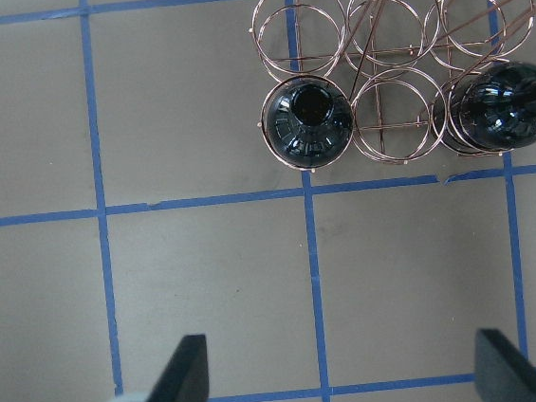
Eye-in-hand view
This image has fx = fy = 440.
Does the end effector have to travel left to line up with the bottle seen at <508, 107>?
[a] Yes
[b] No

b

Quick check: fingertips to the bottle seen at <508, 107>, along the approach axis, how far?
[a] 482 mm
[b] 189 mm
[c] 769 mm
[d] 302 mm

b

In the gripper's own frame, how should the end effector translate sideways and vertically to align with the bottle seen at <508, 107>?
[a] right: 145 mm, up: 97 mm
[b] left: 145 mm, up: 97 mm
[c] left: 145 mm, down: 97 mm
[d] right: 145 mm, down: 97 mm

a

